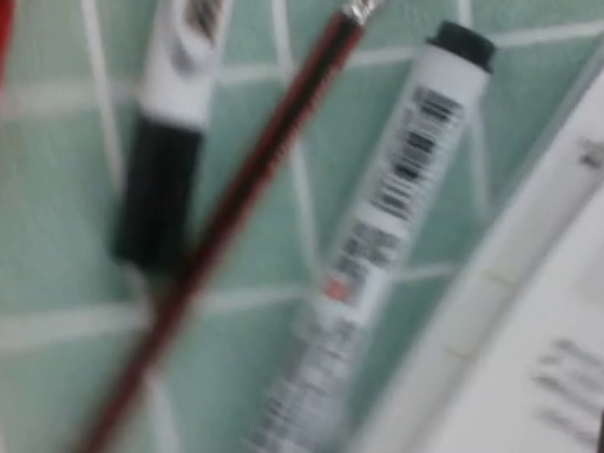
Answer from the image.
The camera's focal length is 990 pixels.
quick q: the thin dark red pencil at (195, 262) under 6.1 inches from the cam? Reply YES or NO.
NO
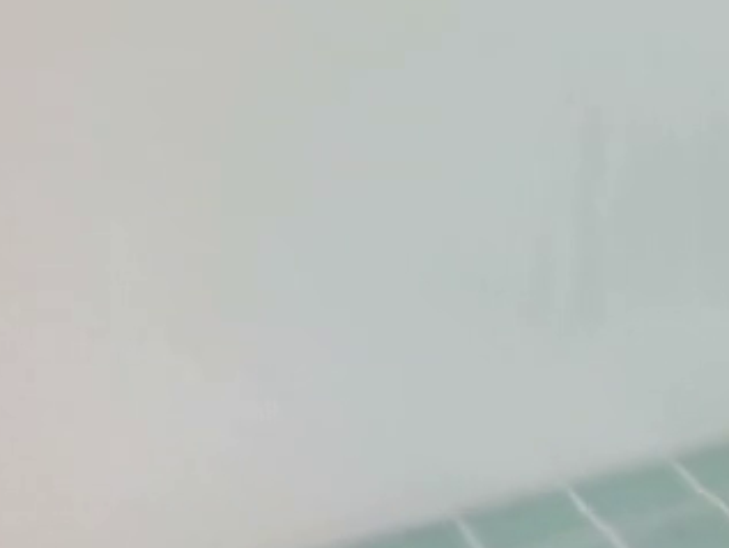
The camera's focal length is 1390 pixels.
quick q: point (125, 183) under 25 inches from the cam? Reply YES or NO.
YES
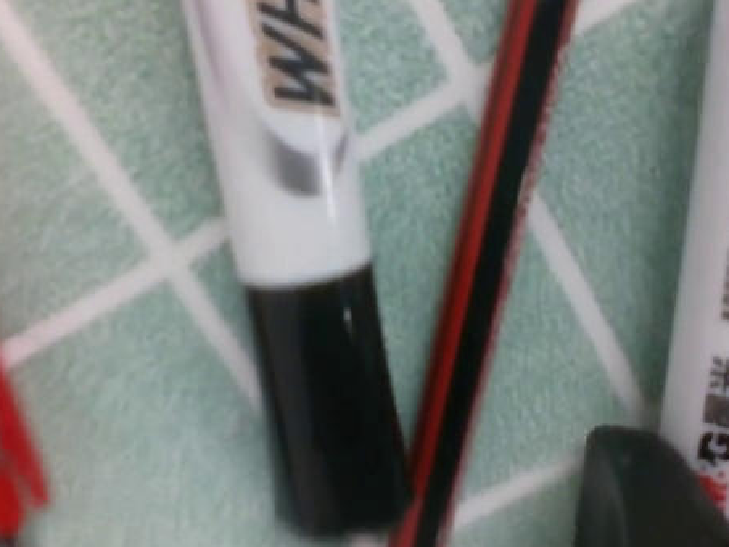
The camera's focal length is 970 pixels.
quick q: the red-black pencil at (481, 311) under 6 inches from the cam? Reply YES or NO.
YES
